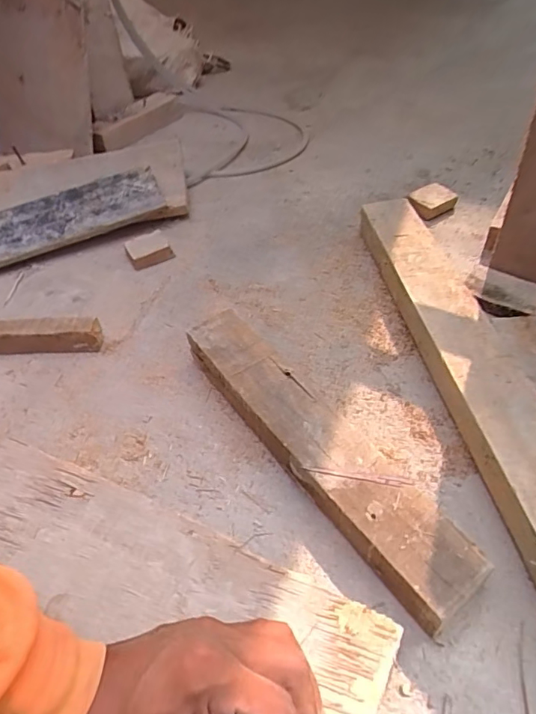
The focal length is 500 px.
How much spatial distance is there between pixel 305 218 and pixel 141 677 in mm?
555

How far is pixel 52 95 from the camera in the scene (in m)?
0.810

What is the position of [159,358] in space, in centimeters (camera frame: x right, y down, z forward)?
(-11.1, 0.2, 51.2)

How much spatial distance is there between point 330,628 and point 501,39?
3.742 feet

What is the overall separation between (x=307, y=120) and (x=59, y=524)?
0.827 m

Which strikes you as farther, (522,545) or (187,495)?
(187,495)

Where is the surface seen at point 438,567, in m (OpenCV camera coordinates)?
(0.108, 0.134, 0.317)

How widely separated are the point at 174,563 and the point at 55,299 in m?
0.383

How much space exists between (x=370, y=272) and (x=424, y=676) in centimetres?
40.3

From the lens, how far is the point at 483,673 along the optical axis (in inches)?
12.19

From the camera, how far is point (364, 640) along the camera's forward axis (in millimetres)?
304

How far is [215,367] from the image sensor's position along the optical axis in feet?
1.465

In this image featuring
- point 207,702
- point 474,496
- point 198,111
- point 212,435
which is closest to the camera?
point 207,702

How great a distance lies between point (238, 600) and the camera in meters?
0.326

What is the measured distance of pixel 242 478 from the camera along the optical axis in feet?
1.348

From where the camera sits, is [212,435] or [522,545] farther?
[212,435]

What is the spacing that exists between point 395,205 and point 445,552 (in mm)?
410

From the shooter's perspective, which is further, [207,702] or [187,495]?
[187,495]

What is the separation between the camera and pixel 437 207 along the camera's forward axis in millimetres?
633

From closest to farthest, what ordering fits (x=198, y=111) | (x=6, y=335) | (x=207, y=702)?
(x=207, y=702) < (x=6, y=335) < (x=198, y=111)

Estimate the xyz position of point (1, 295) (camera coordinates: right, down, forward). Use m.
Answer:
(-0.328, -0.076, 0.614)

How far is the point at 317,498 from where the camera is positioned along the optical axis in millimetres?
374

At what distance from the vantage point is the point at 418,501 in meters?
0.349
